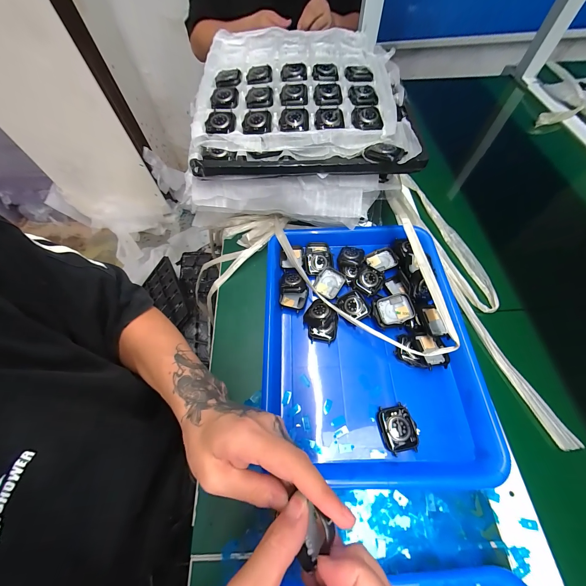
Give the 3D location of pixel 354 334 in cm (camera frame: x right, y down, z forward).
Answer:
(8.4, 5.6, 34.8)

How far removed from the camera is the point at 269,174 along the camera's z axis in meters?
0.34

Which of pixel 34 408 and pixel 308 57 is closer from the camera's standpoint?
pixel 34 408

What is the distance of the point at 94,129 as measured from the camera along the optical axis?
1.05 meters

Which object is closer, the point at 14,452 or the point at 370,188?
the point at 14,452

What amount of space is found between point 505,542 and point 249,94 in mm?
595

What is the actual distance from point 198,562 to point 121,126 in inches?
54.40

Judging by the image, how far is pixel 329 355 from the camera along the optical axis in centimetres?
33.9

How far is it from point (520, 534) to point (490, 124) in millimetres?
937

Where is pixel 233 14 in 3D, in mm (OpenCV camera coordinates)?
(-158, -743, 686)

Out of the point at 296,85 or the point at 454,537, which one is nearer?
the point at 454,537

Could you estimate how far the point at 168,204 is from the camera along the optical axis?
1360 mm

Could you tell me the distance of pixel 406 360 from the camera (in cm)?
32.3

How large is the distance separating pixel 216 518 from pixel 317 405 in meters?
0.15

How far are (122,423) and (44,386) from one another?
9.3 centimetres

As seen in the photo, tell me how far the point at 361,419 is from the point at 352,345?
0.289 ft

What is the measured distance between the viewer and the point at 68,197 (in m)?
1.22

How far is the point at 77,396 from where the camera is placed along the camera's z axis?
217mm

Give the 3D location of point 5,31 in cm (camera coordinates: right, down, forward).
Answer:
(-90.9, -82.8, 81.4)

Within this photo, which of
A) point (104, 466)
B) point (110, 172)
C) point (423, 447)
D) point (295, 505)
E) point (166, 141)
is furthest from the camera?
point (166, 141)

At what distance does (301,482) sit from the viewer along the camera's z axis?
161 mm

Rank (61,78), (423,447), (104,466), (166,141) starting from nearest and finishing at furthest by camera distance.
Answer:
(104,466), (423,447), (61,78), (166,141)

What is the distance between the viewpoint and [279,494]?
18.5cm
